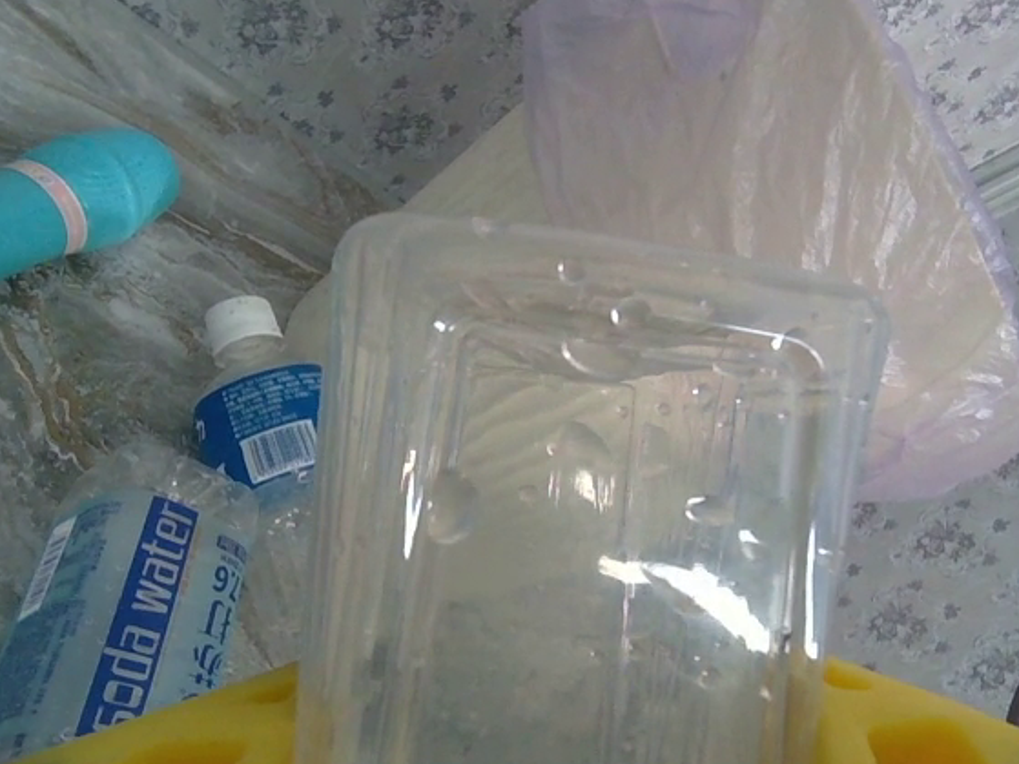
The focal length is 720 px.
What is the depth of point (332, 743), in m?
0.068
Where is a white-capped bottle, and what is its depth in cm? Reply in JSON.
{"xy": [265, 418], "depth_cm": 28.7}
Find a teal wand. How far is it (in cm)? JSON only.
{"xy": [44, 208], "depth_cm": 26.2}
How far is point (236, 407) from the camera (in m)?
0.288
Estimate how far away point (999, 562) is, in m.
0.597
